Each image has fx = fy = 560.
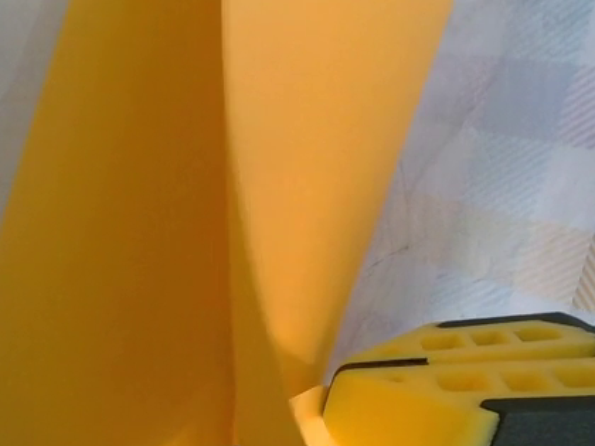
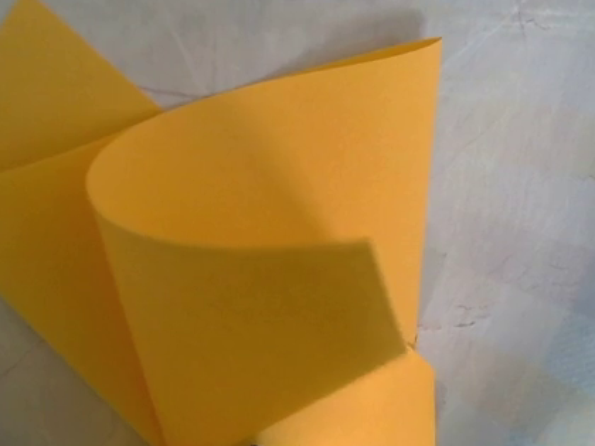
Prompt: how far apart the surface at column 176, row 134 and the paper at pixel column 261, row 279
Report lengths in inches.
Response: The distance is about 0.8 inches.

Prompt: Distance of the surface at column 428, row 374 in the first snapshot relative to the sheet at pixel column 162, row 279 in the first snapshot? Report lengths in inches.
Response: Just about 2.6 inches.

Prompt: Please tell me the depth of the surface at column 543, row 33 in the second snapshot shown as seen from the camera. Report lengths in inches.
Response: Somewhere near 4.6 inches.

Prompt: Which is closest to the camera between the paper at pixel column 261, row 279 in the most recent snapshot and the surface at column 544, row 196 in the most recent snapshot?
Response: The paper at pixel column 261, row 279 in the most recent snapshot, by the look of it.

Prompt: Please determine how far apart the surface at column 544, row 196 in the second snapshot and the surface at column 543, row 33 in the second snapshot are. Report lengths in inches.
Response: approx 1.7 inches

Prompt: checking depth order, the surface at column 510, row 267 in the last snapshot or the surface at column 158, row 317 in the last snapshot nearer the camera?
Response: Closer: the surface at column 158, row 317 in the last snapshot

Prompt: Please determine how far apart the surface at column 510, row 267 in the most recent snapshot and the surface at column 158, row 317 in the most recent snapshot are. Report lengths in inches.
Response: My estimate is 4.2 inches.

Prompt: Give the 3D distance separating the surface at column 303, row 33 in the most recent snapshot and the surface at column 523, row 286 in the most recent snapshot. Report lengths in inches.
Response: 4.3 inches or so.

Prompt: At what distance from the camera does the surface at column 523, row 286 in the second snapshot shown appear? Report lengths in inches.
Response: Its depth is about 6.1 inches.

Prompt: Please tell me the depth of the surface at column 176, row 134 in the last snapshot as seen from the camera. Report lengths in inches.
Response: Maybe 2.4 inches.

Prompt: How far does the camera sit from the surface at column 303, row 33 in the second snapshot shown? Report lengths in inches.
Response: The surface at column 303, row 33 in the second snapshot shown sits about 2.9 inches away.

